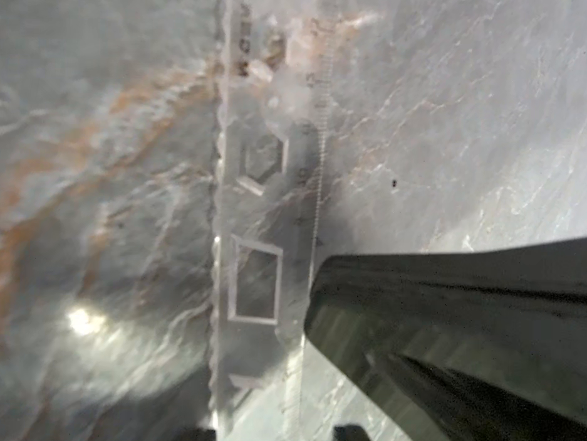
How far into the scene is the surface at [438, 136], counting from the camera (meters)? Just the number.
0.145
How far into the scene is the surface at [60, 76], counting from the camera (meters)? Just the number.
0.057
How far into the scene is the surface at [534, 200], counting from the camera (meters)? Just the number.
0.245
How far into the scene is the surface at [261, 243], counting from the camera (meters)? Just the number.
0.095
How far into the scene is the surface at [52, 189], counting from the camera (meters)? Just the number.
0.060
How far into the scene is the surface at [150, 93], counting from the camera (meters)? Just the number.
0.068
